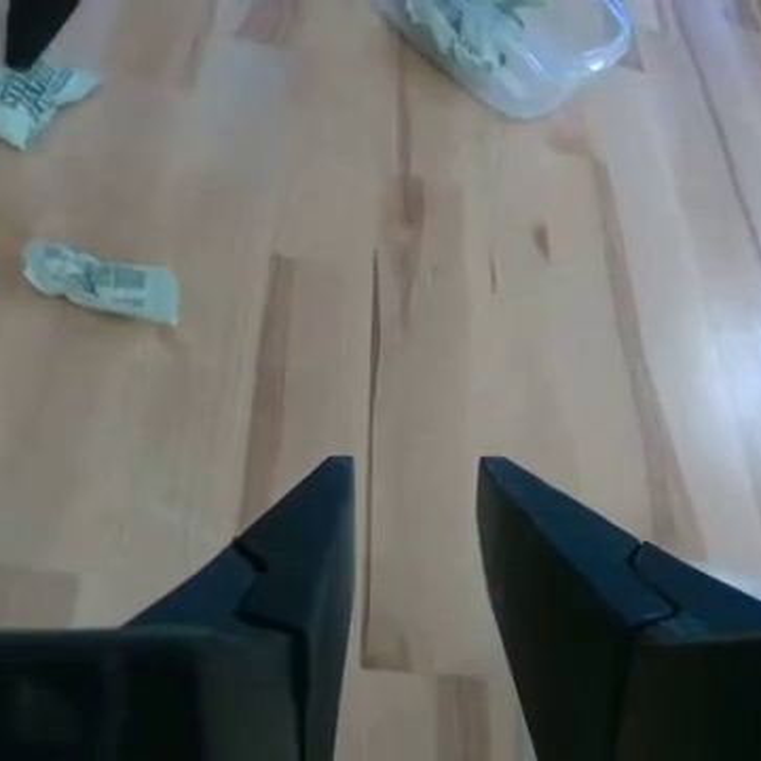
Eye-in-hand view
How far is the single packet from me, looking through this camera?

24.3 cm

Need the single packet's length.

5.3 cm

